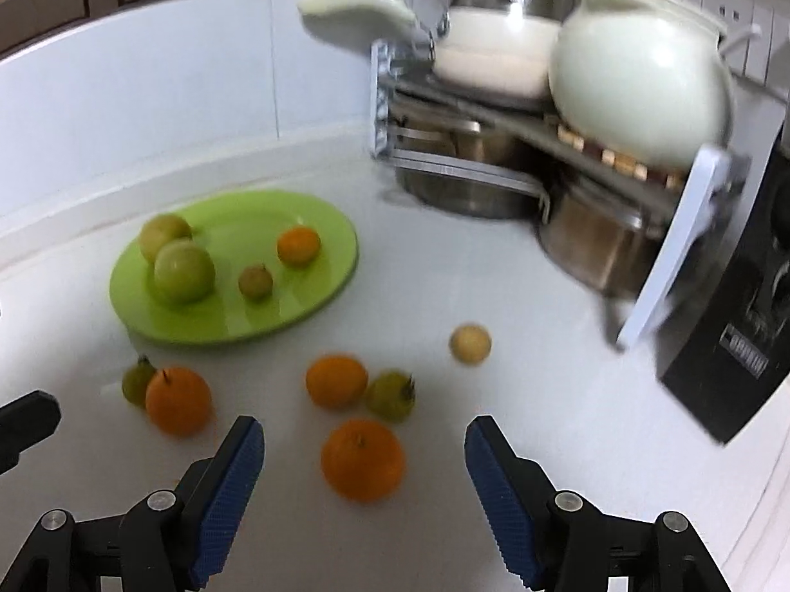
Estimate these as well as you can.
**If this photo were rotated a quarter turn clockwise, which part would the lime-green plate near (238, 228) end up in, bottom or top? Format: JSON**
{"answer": "top"}

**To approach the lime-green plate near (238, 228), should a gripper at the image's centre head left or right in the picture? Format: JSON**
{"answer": "left"}

